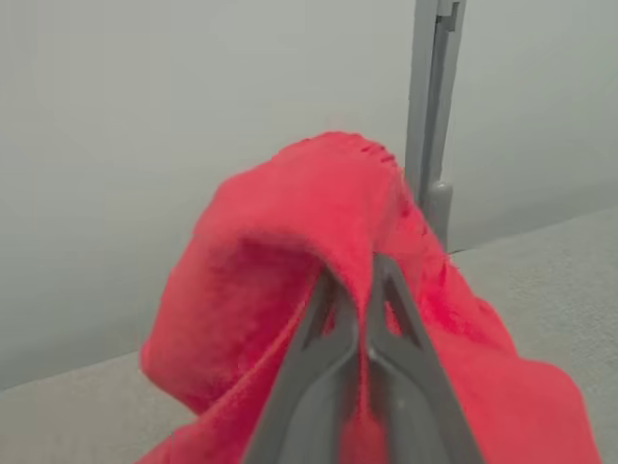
Taking the point at x=159, y=413 as the closer one, how much farther is the point at x=102, y=66 in centimetres? Roughly is fine. Don't use digits.
=> thirteen centimetres
Taking the point at x=549, y=302 as the closer one, how much farther is the point at x=536, y=158 in centimetres? Roughly is fine. Don't use digits.
=> thirty-seven centimetres
Taking the point at x=128, y=97 as the closer one, how much farther is the point at x=526, y=28 in centimetres? Roughly is fine. Don't use digits.
=> ten centimetres
What's the camera's distance to the point at x=73, y=461 in centimetres? Roughly is fine. Don't use digits.
=> thirty-four centimetres
